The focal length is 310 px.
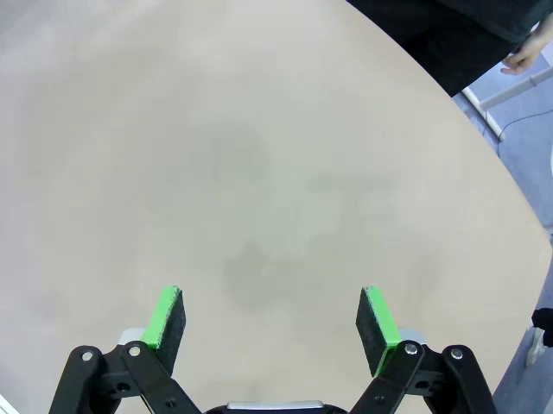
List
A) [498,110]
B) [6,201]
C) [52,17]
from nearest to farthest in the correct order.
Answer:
[6,201] → [52,17] → [498,110]

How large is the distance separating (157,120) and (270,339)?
0.218 meters

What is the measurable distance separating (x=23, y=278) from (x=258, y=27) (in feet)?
1.110

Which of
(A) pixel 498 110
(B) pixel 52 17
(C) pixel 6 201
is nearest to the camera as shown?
(C) pixel 6 201

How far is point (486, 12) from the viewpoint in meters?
0.330

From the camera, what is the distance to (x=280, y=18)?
0.296 metres

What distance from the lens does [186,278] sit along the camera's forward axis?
0.251 metres

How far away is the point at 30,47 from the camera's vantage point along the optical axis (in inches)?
9.10

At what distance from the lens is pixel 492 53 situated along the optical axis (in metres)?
0.408

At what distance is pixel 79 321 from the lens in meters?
0.226

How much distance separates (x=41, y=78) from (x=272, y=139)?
248 millimetres

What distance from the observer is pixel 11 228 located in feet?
0.711

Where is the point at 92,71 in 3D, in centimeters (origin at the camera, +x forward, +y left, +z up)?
(24.7, 18.0, 13.9)

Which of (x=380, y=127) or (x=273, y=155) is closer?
(x=273, y=155)

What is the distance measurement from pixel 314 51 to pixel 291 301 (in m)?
0.252

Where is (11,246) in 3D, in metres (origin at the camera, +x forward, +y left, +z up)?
(0.215, 0.245, -0.030)

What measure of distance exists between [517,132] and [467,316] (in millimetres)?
2019

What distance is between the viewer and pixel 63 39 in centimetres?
24.1

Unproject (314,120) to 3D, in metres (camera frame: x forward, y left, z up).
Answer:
(0.291, -0.036, 0.090)

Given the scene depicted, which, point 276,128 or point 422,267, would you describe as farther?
point 422,267

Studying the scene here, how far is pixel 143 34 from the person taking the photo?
0.262 metres

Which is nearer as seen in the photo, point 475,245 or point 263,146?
point 263,146

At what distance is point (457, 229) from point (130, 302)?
0.344 meters
